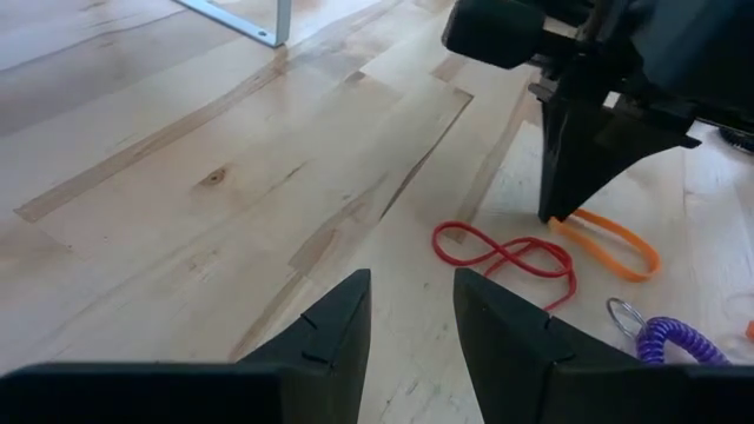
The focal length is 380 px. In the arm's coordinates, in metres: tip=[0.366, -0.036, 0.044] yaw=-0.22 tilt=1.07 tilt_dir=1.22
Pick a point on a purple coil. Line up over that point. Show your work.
Purple coil: at (666, 329)
Spot straight below the gripper: (369, 359)
Offset right in the picture ≈ 0.145 m
Offset up in the picture ≈ 0.021 m
Picture right, in the arm's axes = (cos(yaw), sin(yaw)) = (cos(-0.22), sin(-0.22)) = (0.976, -0.218)
Picture up, in the arm's axes = (-sin(yaw), cos(yaw)) = (0.218, 0.976)
Move = offset right · picture right + offset up · picture up = 0.145 · (0.976, -0.218) + 0.021 · (0.218, 0.976) = (0.146, -0.011) m
Target = tip + move = (0.366, -0.036) + (0.146, -0.011) = (0.512, -0.047) m
Length of the move = √(0.146² + (-0.011)²) = 0.146 m
Lined up to begin with (within 0.02 m)? 0.146 ≥ 0.02, so no
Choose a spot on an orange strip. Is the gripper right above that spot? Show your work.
Orange strip: at (601, 222)
Spot straight below the gripper: (369, 359)
Offset right in the picture ≈ 0.147 m
Offset up in the picture ≈ 0.096 m
Picture right, in the arm's axes = (cos(yaw), sin(yaw)) = (cos(-0.22), sin(-0.22)) = (0.976, -0.218)
Picture up, in the arm's axes = (-sin(yaw), cos(yaw)) = (0.218, 0.976)
Move = offset right · picture right + offset up · picture up = 0.147 · (0.976, -0.218) + 0.096 · (0.218, 0.976) = (0.164, 0.062) m
Target = tip + move = (0.366, -0.036) + (0.164, 0.062) = (0.530, 0.026) m
Length of the move = √(0.164² + 0.062²) = 0.175 m
Lined up (within 0.02 m)? 0.175 ≥ 0.02, so no
